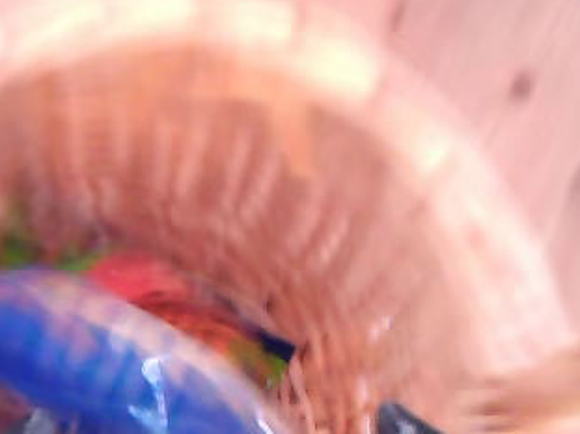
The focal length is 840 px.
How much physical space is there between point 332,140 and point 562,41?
19.4 centimetres

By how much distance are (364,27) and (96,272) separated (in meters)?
0.160

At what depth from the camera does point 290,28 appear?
20.4cm

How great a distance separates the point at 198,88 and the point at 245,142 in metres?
0.021

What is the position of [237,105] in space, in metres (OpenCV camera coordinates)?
(-0.014, -0.030, 0.227)

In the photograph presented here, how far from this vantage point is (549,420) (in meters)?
0.169

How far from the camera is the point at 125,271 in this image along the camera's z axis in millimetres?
280

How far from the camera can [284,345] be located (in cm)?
27.8

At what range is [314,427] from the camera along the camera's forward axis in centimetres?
27.1

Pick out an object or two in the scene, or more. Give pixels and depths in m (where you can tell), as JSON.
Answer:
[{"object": "blue-green bag", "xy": [99, 362]}, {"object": "basket", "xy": [137, 0], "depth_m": 0.199}]

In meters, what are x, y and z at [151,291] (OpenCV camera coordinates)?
(-0.046, 0.025, 0.278)

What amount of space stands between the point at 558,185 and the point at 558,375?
19.0 centimetres

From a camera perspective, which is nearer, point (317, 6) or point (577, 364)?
point (577, 364)

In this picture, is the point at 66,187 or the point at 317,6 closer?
the point at 66,187

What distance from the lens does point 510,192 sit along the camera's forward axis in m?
0.337

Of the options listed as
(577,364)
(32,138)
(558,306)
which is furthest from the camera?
(558,306)

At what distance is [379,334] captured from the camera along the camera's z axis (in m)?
0.234

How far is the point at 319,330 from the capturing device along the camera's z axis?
267mm
